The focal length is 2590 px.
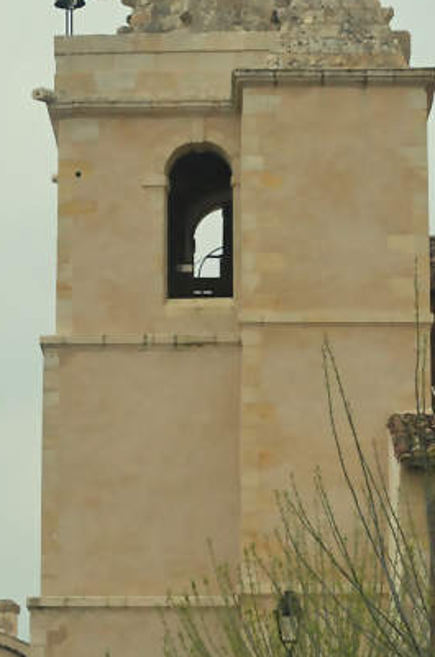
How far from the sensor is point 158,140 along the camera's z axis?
3494 cm

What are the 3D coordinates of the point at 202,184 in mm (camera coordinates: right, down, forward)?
(-209, -2034, 36676)

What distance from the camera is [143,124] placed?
35.0 meters

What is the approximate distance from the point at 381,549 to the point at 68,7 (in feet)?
52.7

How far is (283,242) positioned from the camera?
1337 inches

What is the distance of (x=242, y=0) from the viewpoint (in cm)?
3573

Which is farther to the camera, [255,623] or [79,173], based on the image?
[79,173]

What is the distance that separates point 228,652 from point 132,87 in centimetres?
948

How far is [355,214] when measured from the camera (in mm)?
34038

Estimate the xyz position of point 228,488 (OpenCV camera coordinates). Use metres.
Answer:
(0.15, 2.09, 33.98)

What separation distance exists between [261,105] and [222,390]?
3.78 metres

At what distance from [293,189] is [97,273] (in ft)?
9.35

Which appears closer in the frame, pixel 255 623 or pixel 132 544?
pixel 255 623

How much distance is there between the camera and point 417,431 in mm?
31411

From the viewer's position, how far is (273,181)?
3406 centimetres

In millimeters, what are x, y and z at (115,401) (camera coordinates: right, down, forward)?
(-1341, 962, 34193)

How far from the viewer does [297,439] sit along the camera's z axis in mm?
33304

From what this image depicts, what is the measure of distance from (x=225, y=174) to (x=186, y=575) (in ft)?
19.7

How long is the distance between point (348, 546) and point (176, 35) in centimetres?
757

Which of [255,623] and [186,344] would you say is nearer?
[255,623]

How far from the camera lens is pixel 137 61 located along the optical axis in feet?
115
